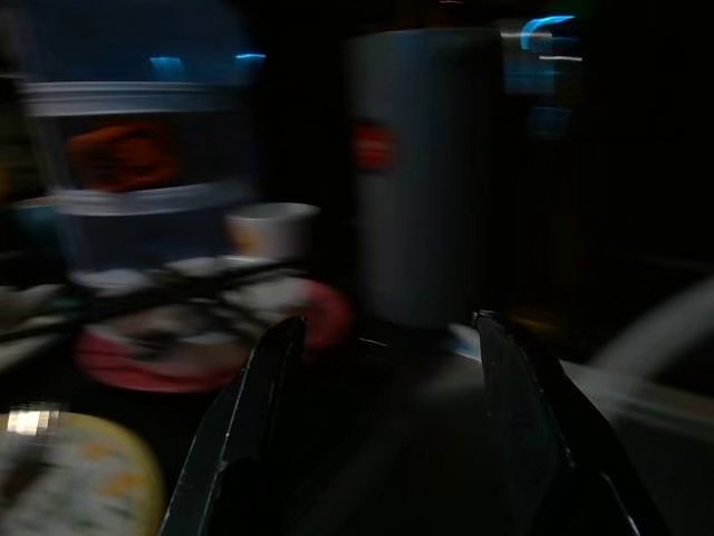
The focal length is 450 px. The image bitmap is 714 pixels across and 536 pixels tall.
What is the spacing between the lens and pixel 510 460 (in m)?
0.08

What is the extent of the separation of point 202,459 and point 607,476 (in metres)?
0.06

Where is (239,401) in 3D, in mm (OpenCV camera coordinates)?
(-20, 23, 76)

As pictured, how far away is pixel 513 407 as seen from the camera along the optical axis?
8.5 cm

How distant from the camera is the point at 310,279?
440mm

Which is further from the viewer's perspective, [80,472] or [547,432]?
[80,472]

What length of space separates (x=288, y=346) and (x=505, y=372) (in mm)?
44

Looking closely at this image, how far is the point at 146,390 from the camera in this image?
1.012 ft

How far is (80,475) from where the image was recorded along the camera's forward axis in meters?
0.25

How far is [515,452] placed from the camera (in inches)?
3.21

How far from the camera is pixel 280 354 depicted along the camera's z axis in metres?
0.09

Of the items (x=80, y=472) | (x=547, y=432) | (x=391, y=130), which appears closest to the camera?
(x=547, y=432)

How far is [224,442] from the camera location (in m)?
0.07

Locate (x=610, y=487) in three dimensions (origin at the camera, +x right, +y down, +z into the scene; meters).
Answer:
(0.035, 0.031, 0.062)

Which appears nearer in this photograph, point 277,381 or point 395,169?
point 277,381

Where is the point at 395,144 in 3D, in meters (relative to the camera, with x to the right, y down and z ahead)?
(0.032, -0.097, 0.375)

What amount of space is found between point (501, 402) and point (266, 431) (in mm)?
49

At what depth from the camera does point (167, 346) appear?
0.32 m

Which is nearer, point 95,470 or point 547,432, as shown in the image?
point 547,432

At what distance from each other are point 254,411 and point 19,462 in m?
0.27

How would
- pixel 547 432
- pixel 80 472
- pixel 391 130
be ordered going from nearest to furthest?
pixel 547 432 → pixel 80 472 → pixel 391 130

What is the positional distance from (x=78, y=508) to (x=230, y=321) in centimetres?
15.1

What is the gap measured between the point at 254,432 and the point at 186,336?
0.28 meters
